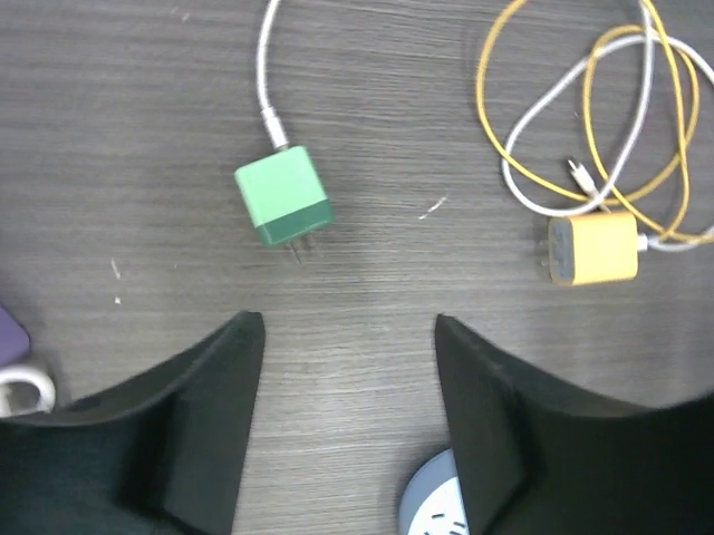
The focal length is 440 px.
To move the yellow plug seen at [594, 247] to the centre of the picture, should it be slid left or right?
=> Left.
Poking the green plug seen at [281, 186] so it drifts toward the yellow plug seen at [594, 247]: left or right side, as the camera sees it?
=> Left.
